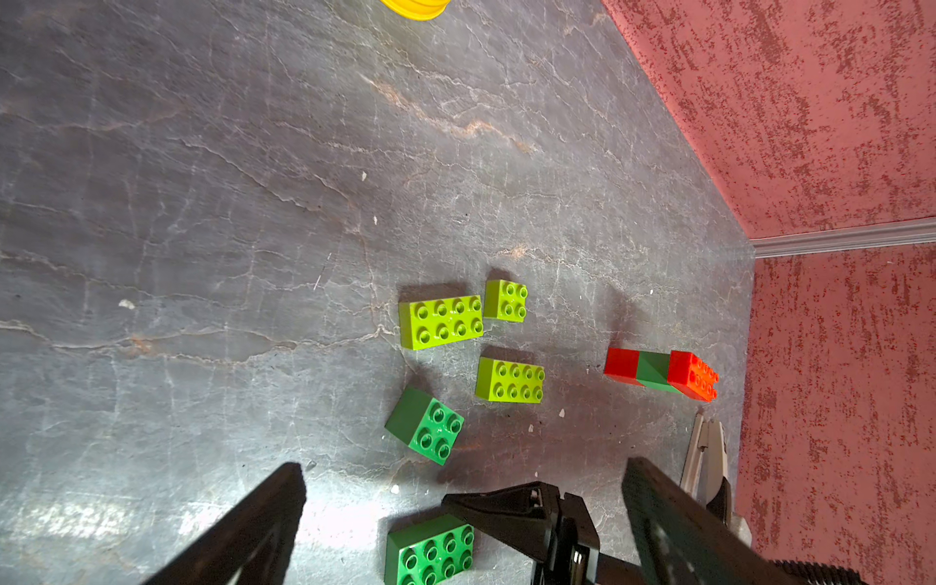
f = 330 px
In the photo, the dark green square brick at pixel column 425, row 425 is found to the left of the gripper.
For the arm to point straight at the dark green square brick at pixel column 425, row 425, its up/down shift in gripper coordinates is 8.0 cm down.
